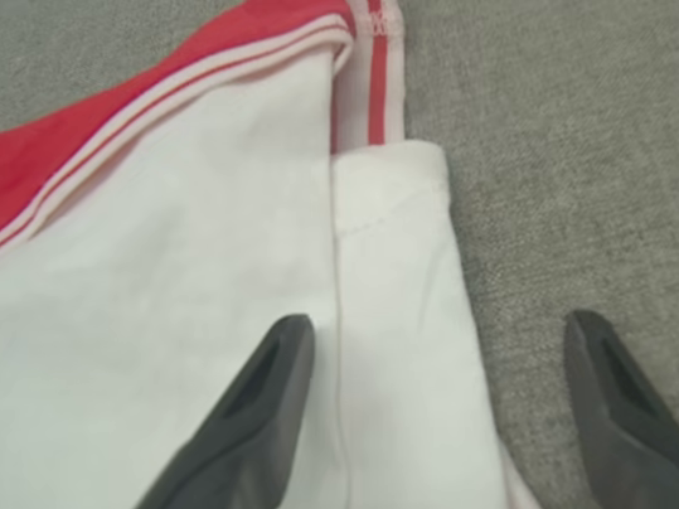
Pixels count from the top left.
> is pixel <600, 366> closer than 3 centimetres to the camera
No
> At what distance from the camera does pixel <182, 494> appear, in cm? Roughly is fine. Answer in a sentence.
From where the picture was taken, pixel <182, 494> is about 7 centimetres away.
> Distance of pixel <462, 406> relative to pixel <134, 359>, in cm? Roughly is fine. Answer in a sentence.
The real-world distance between pixel <134, 359> and pixel <462, 406> is approximately 6 centimetres.
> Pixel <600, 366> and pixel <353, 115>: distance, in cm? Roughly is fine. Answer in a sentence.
Pixel <600, 366> and pixel <353, 115> sit about 8 centimetres from each other.
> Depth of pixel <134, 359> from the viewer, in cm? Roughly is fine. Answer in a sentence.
Seen from the camera, pixel <134, 359> lies at a depth of 12 centimetres.
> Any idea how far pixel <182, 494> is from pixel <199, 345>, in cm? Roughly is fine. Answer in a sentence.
Pixel <182, 494> and pixel <199, 345> sit about 4 centimetres from each other.
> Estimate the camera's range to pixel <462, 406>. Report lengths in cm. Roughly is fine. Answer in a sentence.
The camera sees pixel <462, 406> at a depth of 10 centimetres.
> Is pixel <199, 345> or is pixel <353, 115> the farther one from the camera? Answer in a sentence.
In this photo, of pixel <199, 345> and pixel <353, 115>, the more distant one is pixel <353, 115>.
